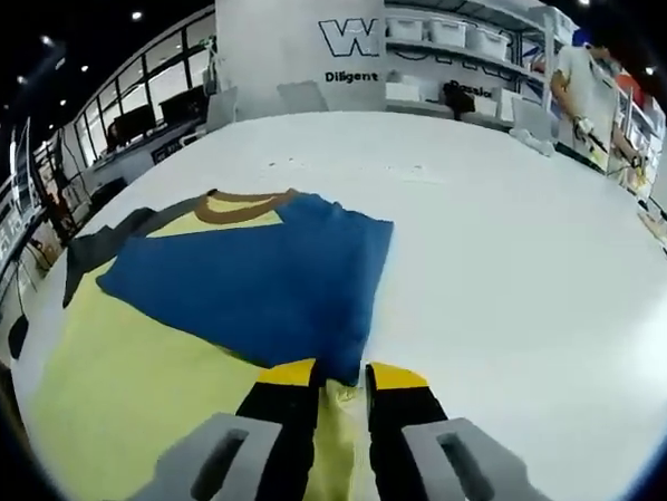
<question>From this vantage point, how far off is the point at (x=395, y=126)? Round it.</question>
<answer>Approximately 56 cm</answer>
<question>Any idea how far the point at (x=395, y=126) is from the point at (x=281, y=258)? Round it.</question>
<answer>Approximately 55 cm</answer>
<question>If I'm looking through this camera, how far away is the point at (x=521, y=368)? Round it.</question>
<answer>Approximately 10 cm</answer>
